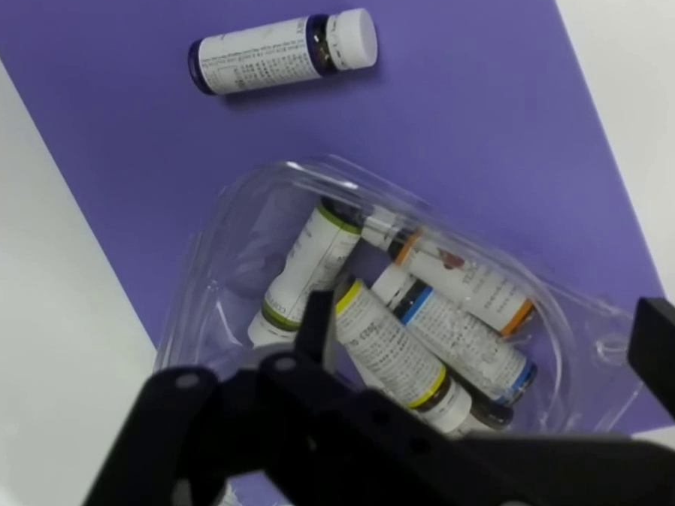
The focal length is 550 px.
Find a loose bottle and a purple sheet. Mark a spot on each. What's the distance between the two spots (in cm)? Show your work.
Loose bottle: pixel (283, 52), depth ≈ 22.2 cm
Purple sheet: pixel (463, 90), depth ≈ 22.9 cm
Difference in the image plane ≈ 7.5 cm
Depth difference = 22.9 - 22.2 = 0.7 cm
Straight-line distance = sqrt(difference in the image plane^2 + depth difference^2) = sqrt(7.5^2 + 0.7^2) = 7.5 cm
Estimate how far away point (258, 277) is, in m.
0.268
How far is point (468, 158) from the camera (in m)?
0.237
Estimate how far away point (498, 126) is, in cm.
22.9
